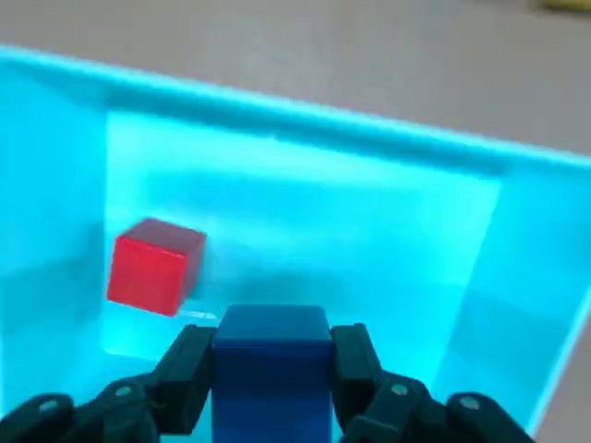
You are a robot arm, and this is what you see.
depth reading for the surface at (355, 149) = 26.3 cm.
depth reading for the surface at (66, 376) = 26.6 cm.
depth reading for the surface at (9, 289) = 19.9 cm.
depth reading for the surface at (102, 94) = 22.7 cm.
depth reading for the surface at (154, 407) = 9.9 cm.
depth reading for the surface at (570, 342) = 20.0 cm.
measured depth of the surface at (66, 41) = 24.2 cm.
